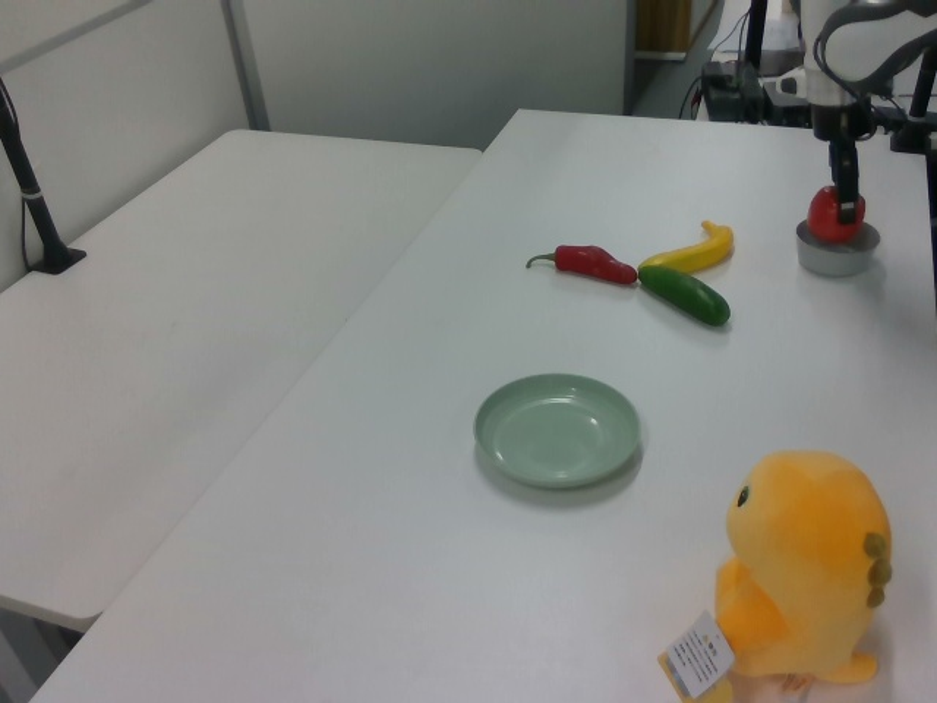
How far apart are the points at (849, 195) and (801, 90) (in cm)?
15.8
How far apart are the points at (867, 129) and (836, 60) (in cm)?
19.8
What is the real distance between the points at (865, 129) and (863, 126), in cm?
0.8
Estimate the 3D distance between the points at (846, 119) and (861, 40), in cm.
19.1
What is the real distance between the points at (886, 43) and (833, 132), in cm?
21.3
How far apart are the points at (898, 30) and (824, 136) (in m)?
0.24
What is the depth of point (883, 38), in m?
1.00
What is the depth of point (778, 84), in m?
1.25
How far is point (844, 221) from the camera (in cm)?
127.2
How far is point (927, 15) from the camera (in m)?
0.96
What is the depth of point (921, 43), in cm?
98.2
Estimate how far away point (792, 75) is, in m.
1.22
